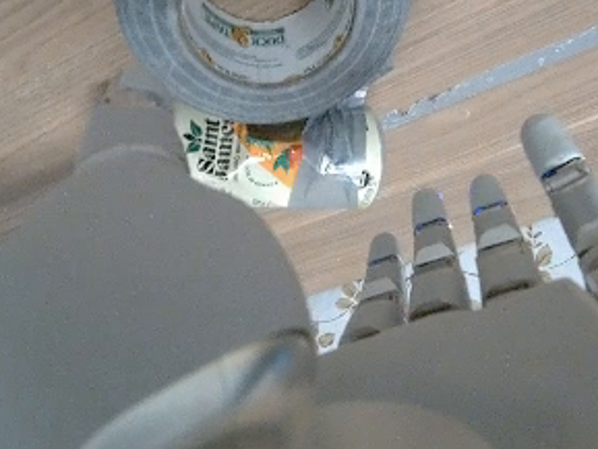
Input: Can you tell how far point [42, 77] is from the camera? (Unit: centimetres) Tell me briefly.
Output: The camera is 28.8 cm from point [42, 77].
Input: Estimate the camera's range to point [330, 332]. (Unit: centimetres) Tell me briefly.
Output: About 58.8 cm from the camera.
Input: Which one is less deep in the scene, point [483, 135] or point [230, 139]? Tell me briefly.
Output: Closer: point [230, 139]
Input: What's the range from the camera to point [460, 56]? (Unit: centimetres) Tell me briefly.
Output: Depth: 30.9 cm.
